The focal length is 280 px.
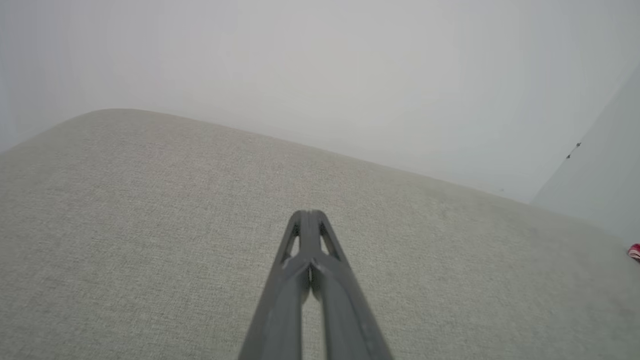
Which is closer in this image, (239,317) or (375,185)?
(239,317)

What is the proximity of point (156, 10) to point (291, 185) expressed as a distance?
45.6cm

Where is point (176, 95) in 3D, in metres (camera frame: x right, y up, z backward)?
(-0.310, 0.183, -0.588)

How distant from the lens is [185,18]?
515 millimetres

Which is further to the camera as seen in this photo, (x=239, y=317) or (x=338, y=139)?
(x=338, y=139)

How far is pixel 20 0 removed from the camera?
0.478 metres

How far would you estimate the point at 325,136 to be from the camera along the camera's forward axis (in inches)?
25.72

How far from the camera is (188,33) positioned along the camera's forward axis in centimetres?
52.9

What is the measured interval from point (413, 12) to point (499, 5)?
16.7 centimetres

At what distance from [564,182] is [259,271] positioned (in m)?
0.912

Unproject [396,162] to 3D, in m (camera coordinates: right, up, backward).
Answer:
(0.187, 0.043, -0.700)

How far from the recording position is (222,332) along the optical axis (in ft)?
0.630

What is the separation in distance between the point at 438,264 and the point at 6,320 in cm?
34.7

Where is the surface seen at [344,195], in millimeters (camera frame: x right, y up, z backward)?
(30, -19, -359)

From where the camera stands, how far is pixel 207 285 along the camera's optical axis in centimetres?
21.3

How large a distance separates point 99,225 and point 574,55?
2.888 ft

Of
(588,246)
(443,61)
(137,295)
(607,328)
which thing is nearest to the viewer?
(137,295)

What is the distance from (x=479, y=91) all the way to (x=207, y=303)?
2.193ft

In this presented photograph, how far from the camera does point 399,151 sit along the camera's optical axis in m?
0.687

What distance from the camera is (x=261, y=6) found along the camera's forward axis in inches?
20.08

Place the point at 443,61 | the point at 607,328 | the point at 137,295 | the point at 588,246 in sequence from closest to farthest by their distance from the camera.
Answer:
the point at 137,295, the point at 607,328, the point at 588,246, the point at 443,61

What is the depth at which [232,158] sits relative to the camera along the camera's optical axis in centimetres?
37.7
